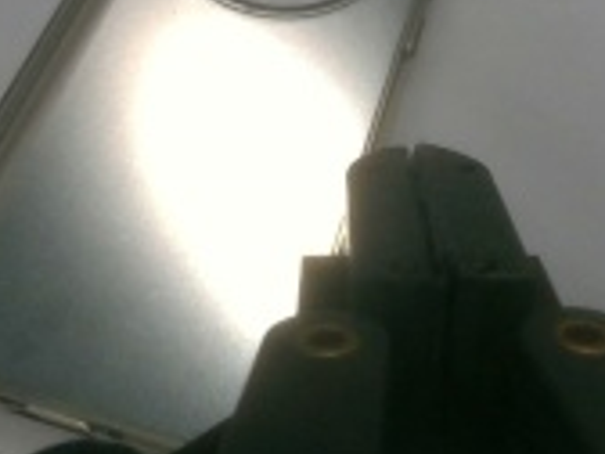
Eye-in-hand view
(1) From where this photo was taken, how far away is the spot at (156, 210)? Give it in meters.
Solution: It's about 0.165 m away.
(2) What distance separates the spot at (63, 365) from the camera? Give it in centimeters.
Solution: I'd say 15.1 cm.
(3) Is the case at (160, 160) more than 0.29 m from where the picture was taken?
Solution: No
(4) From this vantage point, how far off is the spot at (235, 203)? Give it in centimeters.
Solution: Maybe 16.5 cm.
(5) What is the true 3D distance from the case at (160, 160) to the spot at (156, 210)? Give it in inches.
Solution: ~0.5 in
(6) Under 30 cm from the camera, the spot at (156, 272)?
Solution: Yes
